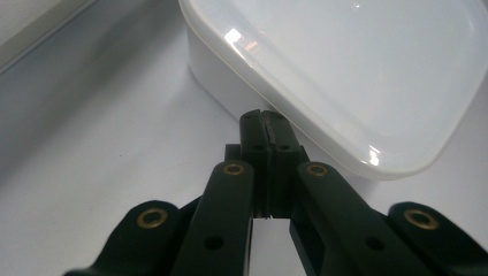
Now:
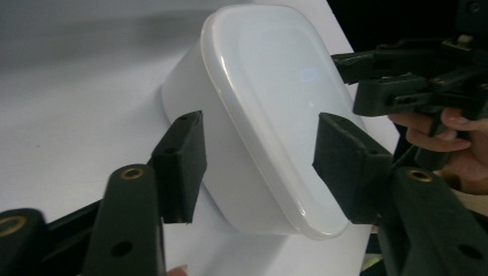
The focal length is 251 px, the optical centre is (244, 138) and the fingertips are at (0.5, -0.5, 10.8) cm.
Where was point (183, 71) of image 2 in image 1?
[199, 53]
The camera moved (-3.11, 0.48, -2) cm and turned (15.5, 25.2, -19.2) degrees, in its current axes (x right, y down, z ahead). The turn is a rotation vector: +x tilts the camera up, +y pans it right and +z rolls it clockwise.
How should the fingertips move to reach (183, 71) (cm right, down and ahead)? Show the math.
Match in image 1: (199, 53)
Lens distortion: small
With the camera's turn undone = (199, 53) rotated by (-15.5, -25.2, 19.2) degrees = (101, 85)
Parallax in x = 101 - 183 = -82 px
Pixels from centre = 101 - 244 = -143 px
Depth = (focal length × move right - pixels from centre × move ahead) / parallax = (251 × (-3.11) - (-143) × (-2)) / (-82) = (-780.61 - 286) / (-82) = -1066.61 / (-82) = 13.0 cm
Right of the camera = (x - centre x) × depth / focal length = (183 - 244) × 13.0 / 251 = -3.2 cm
Down from the camera = (y - centre y) × depth / focal length = (71 - 138) × 13.0 / 251 = -3.5 cm
From the fingertips = (right, down, depth) - fingertips = (-3.2, -3.5, 13.0) - (0.5, -0.5, 10.8) = (-3.7, -3.0, 2.2) cm
Between the fingers? no
